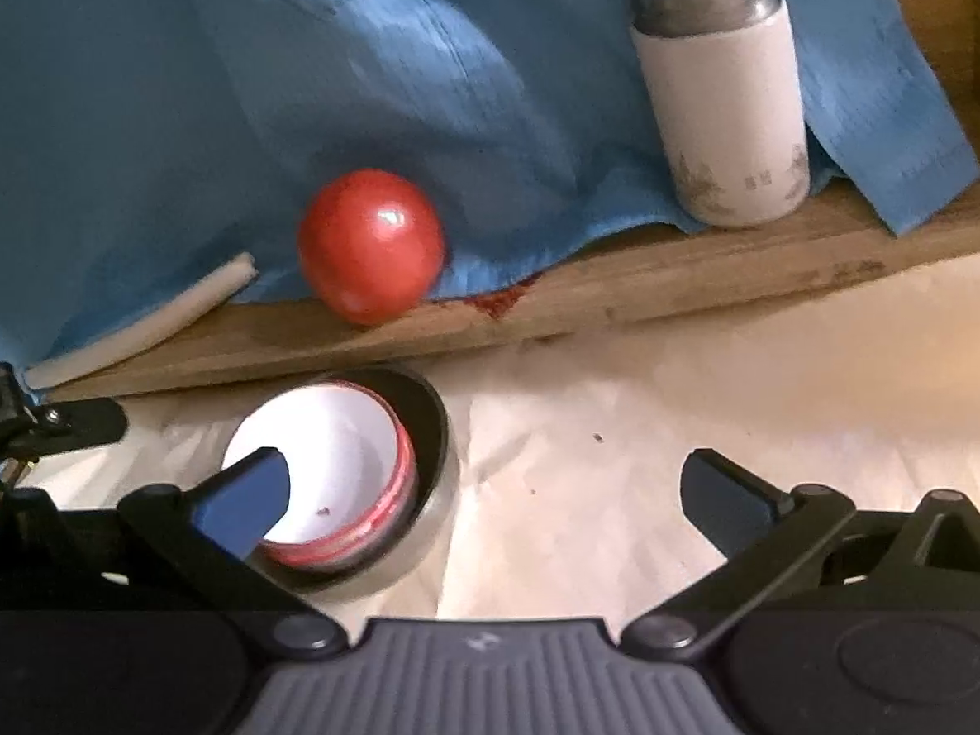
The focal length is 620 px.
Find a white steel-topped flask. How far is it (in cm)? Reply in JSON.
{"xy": [721, 95], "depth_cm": 21.3}
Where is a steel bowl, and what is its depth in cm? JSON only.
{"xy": [432, 435], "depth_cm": 26.5}
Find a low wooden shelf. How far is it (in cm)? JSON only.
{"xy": [725, 260], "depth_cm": 24.5}
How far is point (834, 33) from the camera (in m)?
0.227
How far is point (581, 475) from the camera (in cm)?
27.3
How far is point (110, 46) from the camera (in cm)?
27.4
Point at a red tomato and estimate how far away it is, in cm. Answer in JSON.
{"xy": [370, 245], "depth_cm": 26.6}
